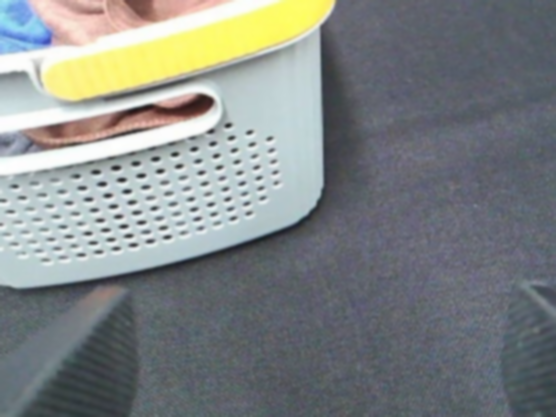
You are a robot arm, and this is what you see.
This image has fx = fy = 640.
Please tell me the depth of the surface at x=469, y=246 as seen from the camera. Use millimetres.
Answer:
approx. 418 mm
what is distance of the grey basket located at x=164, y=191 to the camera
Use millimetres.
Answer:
approx. 367 mm
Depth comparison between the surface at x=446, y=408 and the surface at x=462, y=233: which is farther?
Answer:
the surface at x=462, y=233
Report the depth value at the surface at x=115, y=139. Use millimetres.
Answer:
approx. 327 mm
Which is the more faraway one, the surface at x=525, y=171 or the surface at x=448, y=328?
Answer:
the surface at x=525, y=171
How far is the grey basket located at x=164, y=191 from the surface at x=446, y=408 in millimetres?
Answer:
approx. 197 mm
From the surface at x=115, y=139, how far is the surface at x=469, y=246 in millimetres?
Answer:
approx. 233 mm
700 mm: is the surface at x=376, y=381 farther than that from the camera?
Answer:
no
